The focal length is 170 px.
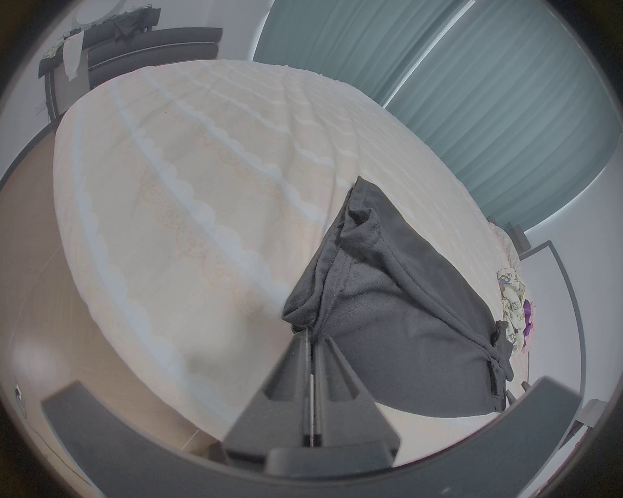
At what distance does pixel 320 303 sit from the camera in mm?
106

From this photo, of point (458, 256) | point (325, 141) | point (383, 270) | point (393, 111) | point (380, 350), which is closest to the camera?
point (380, 350)

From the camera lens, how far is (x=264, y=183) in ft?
0.485

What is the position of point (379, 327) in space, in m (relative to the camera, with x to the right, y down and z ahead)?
(0.056, 0.064, 0.124)

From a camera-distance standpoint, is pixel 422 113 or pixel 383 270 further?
pixel 422 113

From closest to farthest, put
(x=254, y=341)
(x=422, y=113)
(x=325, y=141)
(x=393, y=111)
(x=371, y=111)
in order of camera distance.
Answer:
(x=254, y=341) < (x=325, y=141) < (x=371, y=111) < (x=422, y=113) < (x=393, y=111)

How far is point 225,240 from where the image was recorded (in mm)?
110

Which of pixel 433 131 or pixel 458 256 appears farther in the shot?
pixel 433 131

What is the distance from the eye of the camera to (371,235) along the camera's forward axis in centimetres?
13.9

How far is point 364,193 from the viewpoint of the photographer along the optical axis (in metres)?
0.180

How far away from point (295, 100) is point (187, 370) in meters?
0.439

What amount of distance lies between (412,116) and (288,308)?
1.668 m

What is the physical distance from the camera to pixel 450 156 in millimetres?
1042

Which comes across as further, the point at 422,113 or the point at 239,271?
the point at 422,113

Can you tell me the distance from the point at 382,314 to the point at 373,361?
1.54 inches

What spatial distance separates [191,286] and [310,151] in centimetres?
20.3

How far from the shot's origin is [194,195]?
0.372ft

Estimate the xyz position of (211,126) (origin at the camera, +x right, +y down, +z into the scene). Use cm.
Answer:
(-11.8, -14.5, 15.4)

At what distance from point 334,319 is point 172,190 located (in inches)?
6.19

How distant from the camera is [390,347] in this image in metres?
0.121

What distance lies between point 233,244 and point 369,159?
0.282m

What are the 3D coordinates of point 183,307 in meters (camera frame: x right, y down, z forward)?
(-0.075, 0.034, 0.082)

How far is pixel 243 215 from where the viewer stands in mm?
124
